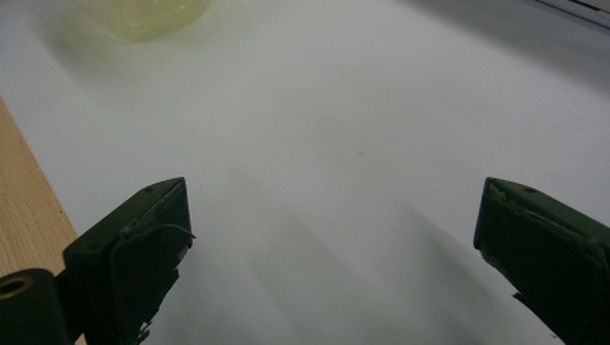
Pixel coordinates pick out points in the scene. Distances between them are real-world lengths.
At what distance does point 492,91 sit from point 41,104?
0.771 ft

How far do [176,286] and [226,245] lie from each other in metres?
0.024

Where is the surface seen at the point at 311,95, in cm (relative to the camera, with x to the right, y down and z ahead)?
(0.3, -3.8, 15.6)

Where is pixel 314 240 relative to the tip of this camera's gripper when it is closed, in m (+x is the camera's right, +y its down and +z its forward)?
(-0.005, 0.020, 0.009)

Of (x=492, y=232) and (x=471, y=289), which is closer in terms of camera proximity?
(x=492, y=232)

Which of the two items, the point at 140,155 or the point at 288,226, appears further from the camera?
the point at 140,155

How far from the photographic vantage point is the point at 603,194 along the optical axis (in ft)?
0.388

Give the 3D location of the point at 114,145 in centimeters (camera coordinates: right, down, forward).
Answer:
(-9.4, -1.3, 15.3)

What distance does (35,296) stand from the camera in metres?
0.053

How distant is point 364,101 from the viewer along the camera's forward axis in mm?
151

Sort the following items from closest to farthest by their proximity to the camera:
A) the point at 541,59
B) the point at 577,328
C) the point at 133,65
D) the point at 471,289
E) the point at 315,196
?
the point at 577,328
the point at 471,289
the point at 315,196
the point at 541,59
the point at 133,65

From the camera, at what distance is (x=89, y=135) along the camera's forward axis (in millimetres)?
158

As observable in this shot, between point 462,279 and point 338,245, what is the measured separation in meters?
0.045

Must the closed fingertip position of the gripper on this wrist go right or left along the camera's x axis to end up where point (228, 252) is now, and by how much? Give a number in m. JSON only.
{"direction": "left", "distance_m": 0.039}

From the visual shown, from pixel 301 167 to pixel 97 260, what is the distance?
0.091 meters

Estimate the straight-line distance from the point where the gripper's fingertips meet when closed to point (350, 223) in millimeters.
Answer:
20

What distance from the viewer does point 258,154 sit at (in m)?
0.143

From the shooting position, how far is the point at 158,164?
145 mm

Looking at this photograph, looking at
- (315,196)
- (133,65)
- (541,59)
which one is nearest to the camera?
(315,196)

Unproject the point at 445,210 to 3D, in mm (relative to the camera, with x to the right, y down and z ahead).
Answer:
(55, 15, 122)

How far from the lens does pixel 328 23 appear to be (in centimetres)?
18.0

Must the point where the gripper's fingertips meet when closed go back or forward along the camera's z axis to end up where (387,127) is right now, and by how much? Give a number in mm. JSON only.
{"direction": "forward", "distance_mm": 30}

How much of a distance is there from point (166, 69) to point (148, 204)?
129mm

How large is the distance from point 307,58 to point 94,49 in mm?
132

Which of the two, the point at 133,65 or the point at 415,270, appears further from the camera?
the point at 133,65

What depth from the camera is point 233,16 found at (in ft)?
0.627

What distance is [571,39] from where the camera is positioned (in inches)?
6.10
